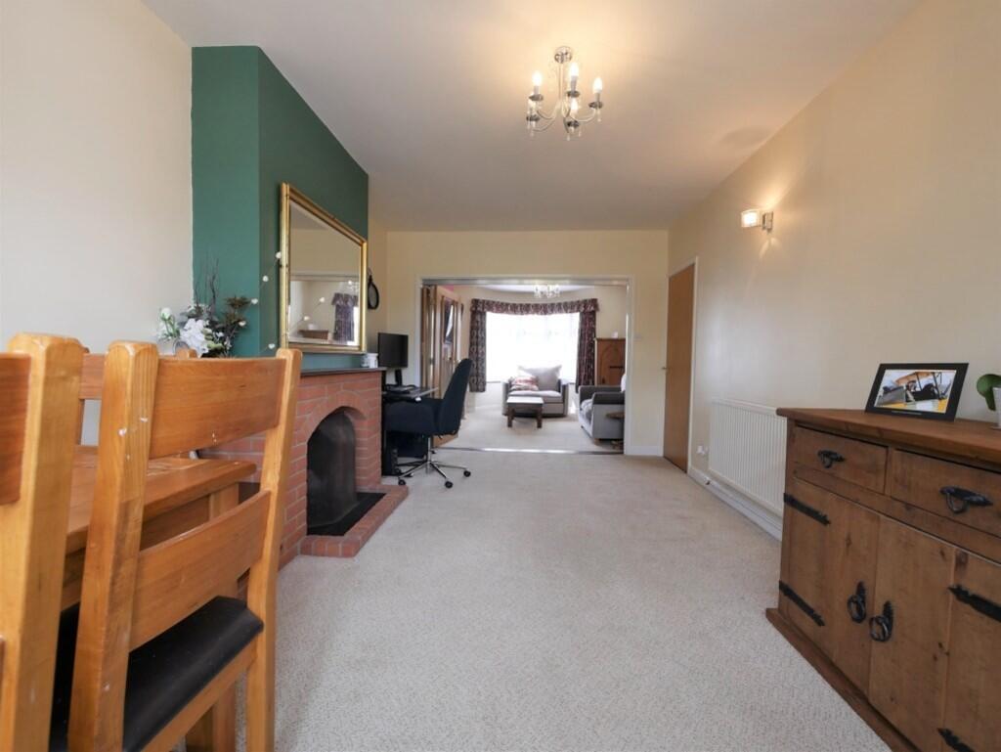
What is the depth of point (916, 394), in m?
1.482
